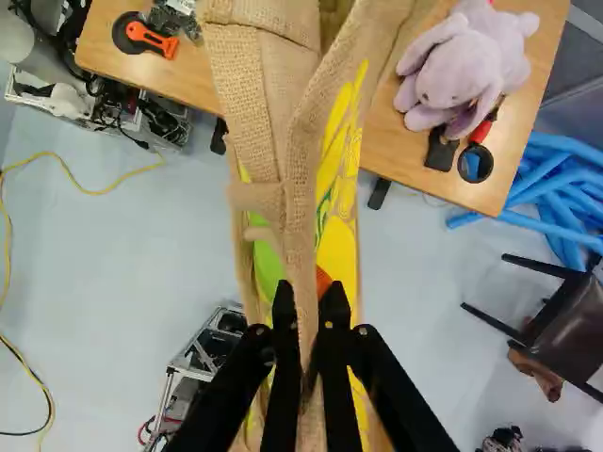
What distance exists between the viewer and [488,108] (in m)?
0.401

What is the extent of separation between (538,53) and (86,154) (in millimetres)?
1823

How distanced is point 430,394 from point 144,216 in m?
1.985

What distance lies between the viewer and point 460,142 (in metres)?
0.540

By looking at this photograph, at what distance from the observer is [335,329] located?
0.128m

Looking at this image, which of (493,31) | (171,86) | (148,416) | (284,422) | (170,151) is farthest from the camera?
(148,416)

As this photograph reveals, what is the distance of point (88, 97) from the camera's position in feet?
2.342

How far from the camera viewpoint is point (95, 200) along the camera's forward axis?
1.165 m

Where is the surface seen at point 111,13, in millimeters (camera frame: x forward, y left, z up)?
(461, 430, 479)

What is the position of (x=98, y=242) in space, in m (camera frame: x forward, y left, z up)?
(1.190, 1.131, -0.043)

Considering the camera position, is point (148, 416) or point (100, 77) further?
point (148, 416)

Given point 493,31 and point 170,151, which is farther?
point 170,151

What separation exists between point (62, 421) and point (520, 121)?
2.579 metres

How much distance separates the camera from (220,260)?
124.0 centimetres

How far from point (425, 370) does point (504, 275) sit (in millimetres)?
759

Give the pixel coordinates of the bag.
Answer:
[255,113]

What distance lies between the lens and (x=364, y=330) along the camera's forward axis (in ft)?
0.411

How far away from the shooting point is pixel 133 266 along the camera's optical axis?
1.215m
